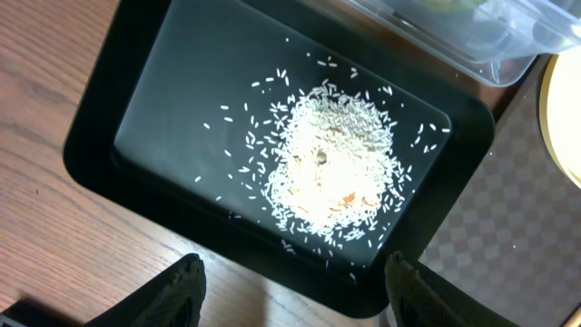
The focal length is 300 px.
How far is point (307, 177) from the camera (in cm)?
24.7
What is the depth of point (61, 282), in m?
0.28
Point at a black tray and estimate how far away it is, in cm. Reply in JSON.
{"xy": [142, 148], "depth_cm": 25.0}
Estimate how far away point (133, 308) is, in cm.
6.2
